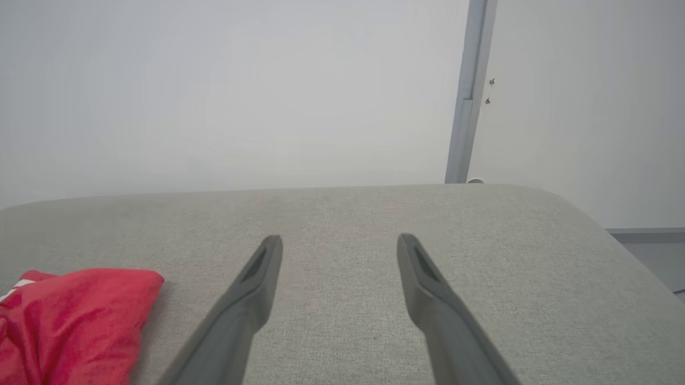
Question: How far are the surface at x=168, y=90 and the surface at x=500, y=192 from each other? (Unit: m) Leave out the unit.
Answer: 0.652

Question: which one is more distant the surface at x=348, y=233 or the surface at x=402, y=130
Answer: surface at x=402, y=130

Question: Who's farther from the camera here, the surface at x=558, y=151 or the surface at x=168, y=90?
Answer: surface at x=558, y=151

Question: Compare the depth of the surface at x=500, y=192 and the surface at x=321, y=78; which is closer to the camera?
Answer: surface at x=500, y=192

